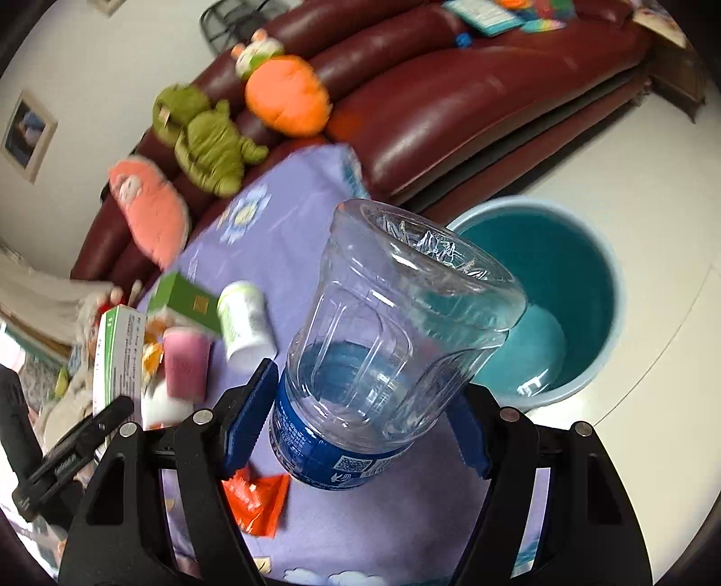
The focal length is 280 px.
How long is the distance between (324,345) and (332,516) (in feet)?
0.58

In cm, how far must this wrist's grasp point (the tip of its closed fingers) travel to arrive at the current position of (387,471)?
9.8

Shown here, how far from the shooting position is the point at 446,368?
2.77 inches

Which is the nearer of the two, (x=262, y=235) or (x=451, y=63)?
(x=262, y=235)

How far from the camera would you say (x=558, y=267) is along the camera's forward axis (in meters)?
0.30

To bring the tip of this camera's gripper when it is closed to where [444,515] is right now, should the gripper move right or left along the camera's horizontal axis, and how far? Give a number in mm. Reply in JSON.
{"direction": "right", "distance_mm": 57}

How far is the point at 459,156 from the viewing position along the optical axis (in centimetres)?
52.7

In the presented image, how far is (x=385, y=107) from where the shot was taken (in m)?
0.60

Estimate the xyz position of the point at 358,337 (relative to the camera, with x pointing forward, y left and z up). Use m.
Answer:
(0.073, 0.000, -0.012)

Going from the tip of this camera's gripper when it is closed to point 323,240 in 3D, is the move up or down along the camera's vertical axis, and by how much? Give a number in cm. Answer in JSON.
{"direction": "up", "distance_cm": 9.5}

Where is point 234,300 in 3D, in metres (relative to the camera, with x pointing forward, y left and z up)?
(0.278, 0.131, -0.010)

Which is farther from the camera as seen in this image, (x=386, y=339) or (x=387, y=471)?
(x=387, y=471)

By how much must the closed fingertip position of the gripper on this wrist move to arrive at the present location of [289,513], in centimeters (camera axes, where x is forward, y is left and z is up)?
(4.7, 5.9, -15.3)

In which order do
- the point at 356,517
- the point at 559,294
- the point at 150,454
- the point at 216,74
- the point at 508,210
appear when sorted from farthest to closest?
1. the point at 216,74
2. the point at 559,294
3. the point at 508,210
4. the point at 356,517
5. the point at 150,454

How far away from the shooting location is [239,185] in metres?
0.75

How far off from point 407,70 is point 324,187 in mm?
675

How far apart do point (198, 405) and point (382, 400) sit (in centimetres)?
33.7

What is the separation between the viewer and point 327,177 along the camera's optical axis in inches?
17.78

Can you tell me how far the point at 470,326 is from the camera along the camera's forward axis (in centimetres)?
6.5

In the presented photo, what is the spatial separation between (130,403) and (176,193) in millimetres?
996

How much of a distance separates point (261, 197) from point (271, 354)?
0.35m

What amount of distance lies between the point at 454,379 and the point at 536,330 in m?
0.46

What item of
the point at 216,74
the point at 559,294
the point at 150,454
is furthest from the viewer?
the point at 216,74

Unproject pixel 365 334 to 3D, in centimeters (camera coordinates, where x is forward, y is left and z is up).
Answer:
(7.2, -0.2, -1.1)

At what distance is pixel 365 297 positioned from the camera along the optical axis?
7.0 centimetres

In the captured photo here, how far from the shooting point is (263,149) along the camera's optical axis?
79.5 centimetres
